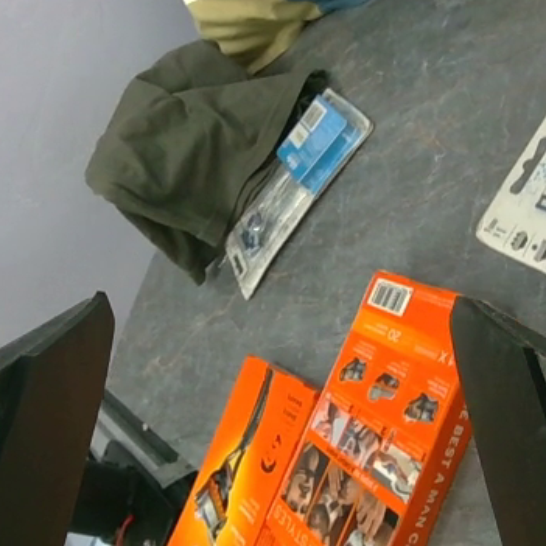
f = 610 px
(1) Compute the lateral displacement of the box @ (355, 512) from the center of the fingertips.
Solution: Right: 3.8 cm.
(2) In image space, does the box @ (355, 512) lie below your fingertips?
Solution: Yes.
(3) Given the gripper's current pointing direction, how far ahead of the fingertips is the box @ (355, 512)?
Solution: 1.3 cm.
